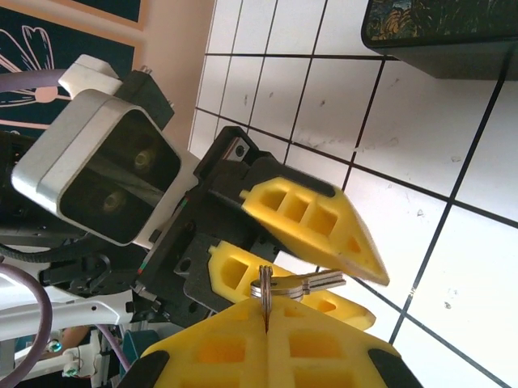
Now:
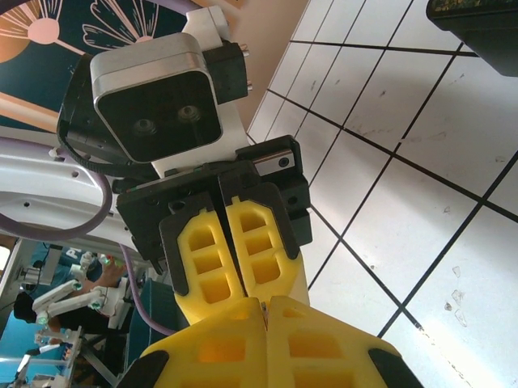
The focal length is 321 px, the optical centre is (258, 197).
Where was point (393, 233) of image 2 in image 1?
[374, 242]
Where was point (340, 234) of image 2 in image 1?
hidden
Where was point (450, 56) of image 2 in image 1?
[380, 62]
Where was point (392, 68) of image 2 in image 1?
[324, 77]
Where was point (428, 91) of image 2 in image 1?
[368, 98]
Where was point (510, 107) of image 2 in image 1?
[451, 108]
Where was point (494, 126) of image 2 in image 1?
[442, 127]
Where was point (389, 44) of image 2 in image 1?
[315, 52]
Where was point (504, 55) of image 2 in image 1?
[439, 67]
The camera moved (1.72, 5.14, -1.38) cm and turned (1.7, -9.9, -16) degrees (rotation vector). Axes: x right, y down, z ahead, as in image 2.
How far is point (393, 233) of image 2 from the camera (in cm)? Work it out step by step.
In image 1: (374, 242)
Lens distortion: small
Without the rotation = (374, 242) rotated by (-1.7, 9.9, 16) degrees = (421, 297)
Shift in y = 297 - 233 = 64 px
Pixels from centre = 297 - 197 = 100 px
Depth = (focal length * move down - pixels from centre * move ahead) / shift = (321 * 5.14 - 100 * (-1.38)) / 64 = (1649.94 - (-138)) / 64 = 1787.94 / 64 = 27.9 cm
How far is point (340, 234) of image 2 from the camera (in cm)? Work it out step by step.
In image 1: hidden, so can't triangulate
Estimated depth ≈ 33.9 cm
